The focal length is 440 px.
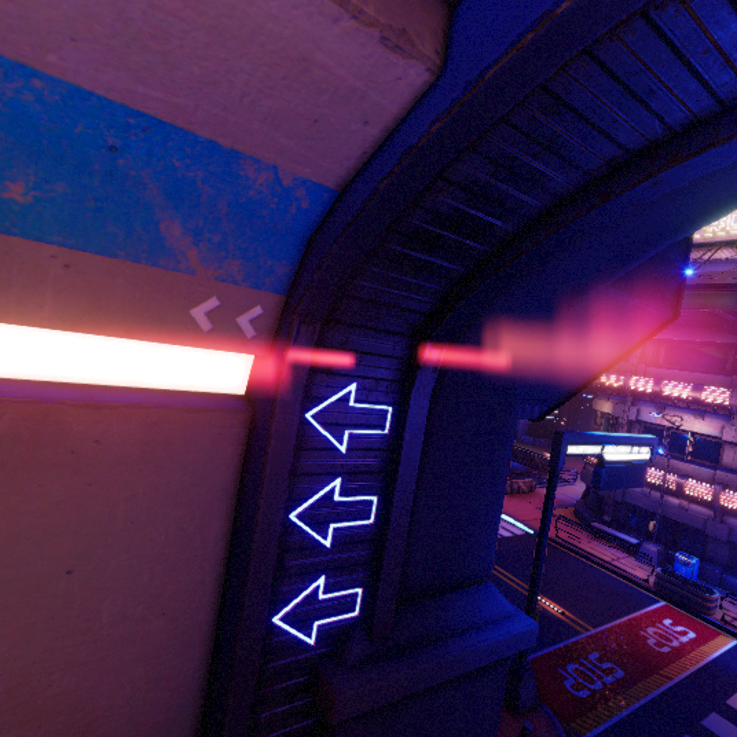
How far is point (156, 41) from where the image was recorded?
3.02 m

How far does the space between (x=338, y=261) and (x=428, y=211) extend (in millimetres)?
1112

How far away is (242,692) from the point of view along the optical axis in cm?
583

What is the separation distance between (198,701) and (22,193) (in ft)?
22.0

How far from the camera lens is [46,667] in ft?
17.2

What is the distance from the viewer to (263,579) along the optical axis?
5.77 m

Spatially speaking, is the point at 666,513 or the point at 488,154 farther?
the point at 666,513

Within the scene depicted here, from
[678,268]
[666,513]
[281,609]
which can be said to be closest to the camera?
[281,609]

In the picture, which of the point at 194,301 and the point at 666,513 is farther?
the point at 666,513

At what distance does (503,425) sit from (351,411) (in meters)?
3.41

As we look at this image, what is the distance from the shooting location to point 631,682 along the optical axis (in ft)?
44.2

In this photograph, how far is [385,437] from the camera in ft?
22.3

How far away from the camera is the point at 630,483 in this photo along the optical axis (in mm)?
13542

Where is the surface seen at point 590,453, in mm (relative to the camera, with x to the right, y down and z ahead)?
(6257, 2369, 12244)

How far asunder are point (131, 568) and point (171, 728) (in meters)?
2.48

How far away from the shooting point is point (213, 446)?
5.95 m

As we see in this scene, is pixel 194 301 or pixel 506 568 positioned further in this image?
pixel 506 568

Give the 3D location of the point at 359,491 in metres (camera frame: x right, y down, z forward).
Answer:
(-0.13, 1.84, 6.67)

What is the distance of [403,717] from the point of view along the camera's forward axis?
285 inches

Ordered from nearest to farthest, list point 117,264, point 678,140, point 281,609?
point 678,140
point 117,264
point 281,609

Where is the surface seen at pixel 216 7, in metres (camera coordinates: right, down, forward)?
(-0.98, -2.35, 2.83)

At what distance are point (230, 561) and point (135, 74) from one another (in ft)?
18.6

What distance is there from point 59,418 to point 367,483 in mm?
3997
